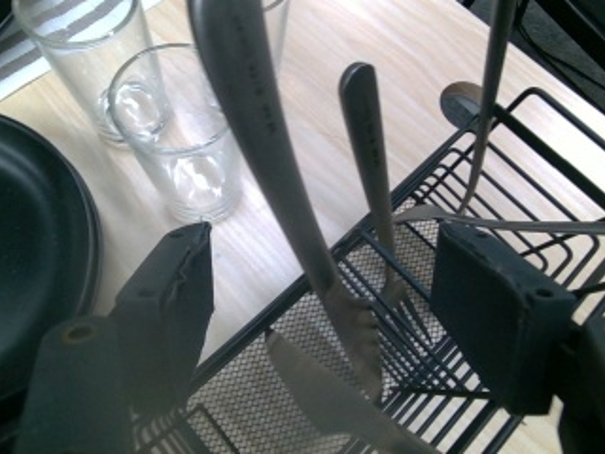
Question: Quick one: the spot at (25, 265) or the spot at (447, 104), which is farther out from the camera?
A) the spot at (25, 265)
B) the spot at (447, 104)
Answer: B) the spot at (447, 104)

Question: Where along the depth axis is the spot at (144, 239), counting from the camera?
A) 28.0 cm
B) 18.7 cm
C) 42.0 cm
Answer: A) 28.0 cm

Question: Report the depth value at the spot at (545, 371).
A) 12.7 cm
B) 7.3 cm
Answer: B) 7.3 cm

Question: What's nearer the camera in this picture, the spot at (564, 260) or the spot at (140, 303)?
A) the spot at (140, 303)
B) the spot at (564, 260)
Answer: A) the spot at (140, 303)

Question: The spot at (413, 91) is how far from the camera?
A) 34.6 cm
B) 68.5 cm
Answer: A) 34.6 cm

